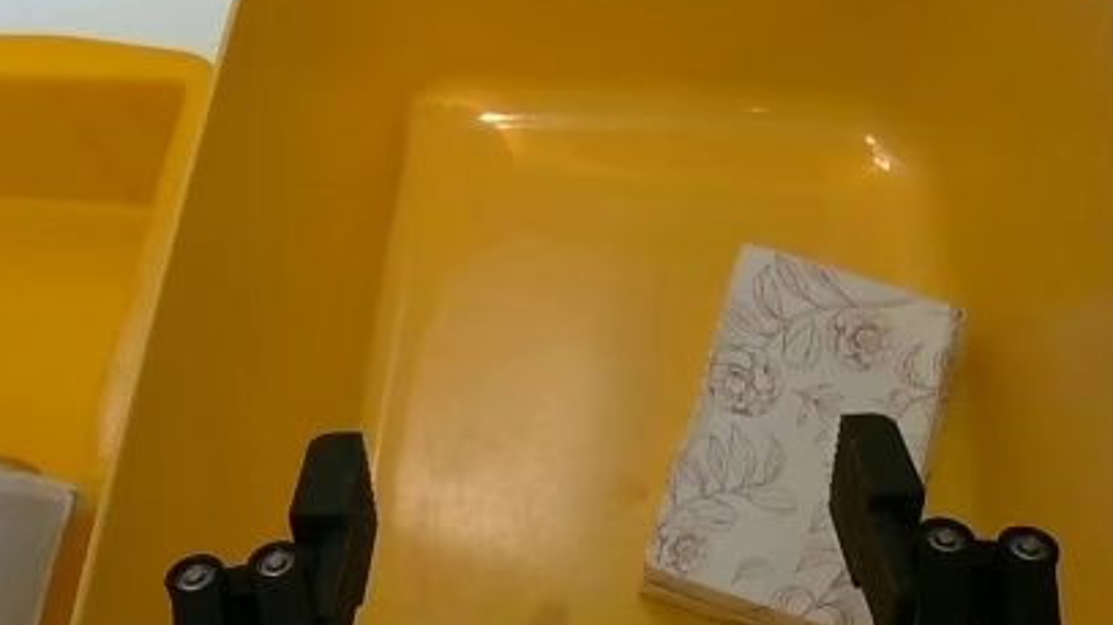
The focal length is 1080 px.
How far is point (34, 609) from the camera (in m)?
0.221
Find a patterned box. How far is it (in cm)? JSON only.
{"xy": [811, 432], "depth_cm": 28.9}
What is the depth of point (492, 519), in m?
0.309
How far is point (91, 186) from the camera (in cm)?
33.9
